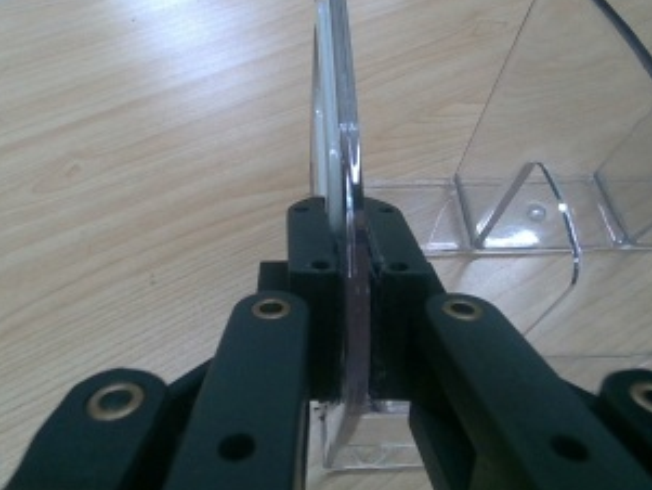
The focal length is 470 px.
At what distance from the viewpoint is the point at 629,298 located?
228 millimetres

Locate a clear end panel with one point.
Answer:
[334, 115]

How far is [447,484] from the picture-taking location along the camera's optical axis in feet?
0.228

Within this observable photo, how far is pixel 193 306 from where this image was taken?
218mm

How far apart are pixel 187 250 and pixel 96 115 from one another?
118mm

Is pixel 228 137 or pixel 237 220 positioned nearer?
pixel 237 220

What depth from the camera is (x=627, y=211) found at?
25.3 cm

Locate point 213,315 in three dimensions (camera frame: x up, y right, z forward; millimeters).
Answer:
(-33, -52, 216)

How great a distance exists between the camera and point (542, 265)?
23.6cm

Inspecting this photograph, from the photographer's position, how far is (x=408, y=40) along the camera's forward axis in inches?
12.97

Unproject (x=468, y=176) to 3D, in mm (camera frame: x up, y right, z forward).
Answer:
(38, 79, 265)

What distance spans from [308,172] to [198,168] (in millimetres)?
62

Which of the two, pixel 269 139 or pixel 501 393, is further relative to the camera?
pixel 269 139

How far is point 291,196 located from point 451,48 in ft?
0.550

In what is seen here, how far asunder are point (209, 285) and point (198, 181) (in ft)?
0.216

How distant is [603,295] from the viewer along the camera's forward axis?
0.228 m

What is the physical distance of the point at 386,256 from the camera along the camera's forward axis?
0.292ft

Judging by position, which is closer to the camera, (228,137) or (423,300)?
(423,300)
